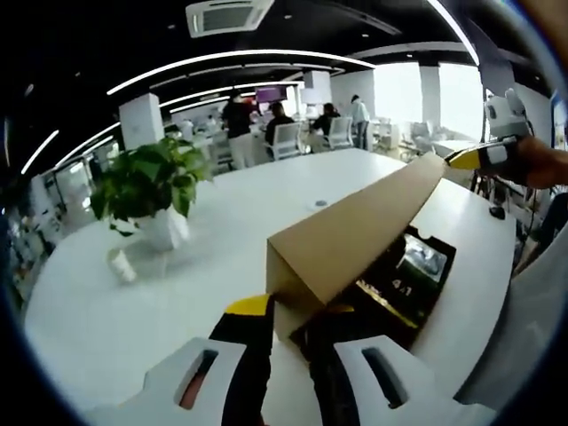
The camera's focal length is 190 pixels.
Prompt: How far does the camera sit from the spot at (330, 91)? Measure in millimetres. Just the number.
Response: 5588

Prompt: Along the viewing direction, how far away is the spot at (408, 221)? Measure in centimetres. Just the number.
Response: 10.3

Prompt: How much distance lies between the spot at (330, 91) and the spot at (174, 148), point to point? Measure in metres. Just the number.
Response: 6.841

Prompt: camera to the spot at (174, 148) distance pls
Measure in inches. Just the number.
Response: 15.9

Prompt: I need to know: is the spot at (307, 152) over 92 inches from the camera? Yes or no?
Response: yes

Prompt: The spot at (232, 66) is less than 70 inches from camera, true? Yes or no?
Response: no

